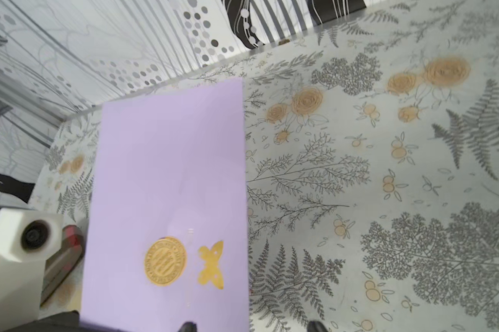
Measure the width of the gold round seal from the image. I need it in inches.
1.1 inches

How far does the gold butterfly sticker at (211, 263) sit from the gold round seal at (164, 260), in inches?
1.2 inches

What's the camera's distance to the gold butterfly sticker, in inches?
5.7 inches

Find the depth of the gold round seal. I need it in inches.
6.0 inches

